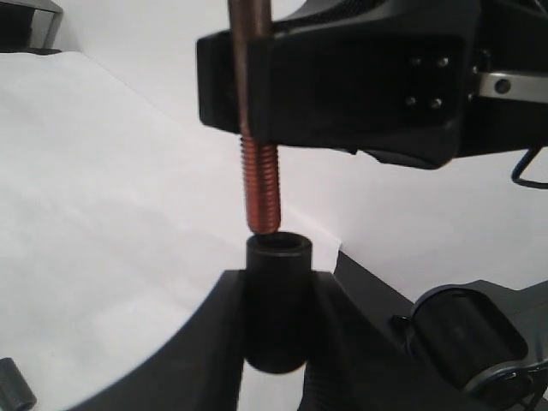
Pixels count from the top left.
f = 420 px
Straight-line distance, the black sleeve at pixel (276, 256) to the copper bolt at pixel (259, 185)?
18 millimeters

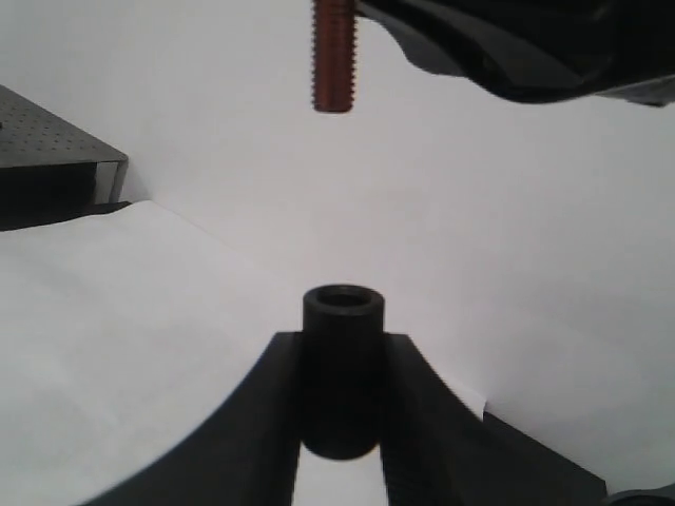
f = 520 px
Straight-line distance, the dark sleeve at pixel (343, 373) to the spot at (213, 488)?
43 millimeters

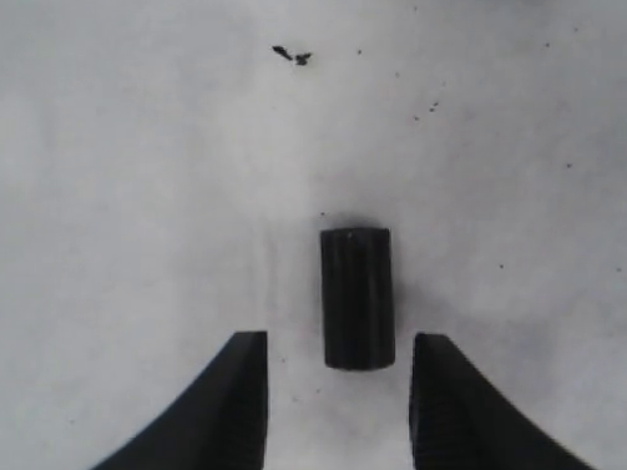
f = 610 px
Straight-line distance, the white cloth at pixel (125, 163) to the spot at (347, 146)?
61 millimeters

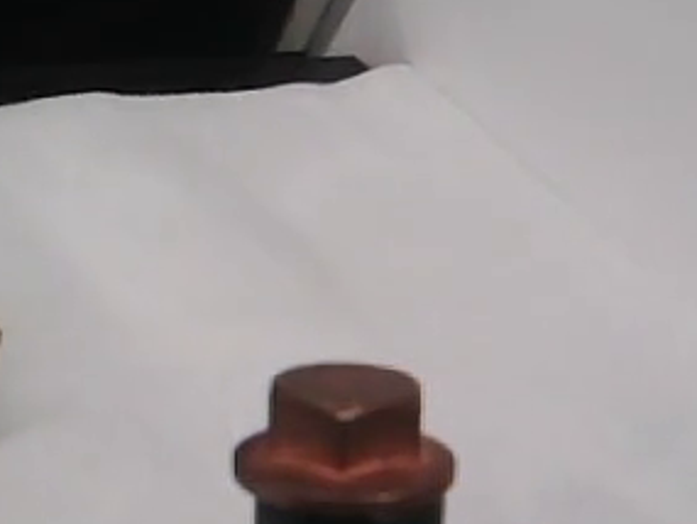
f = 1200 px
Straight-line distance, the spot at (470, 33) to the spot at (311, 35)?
118 millimeters

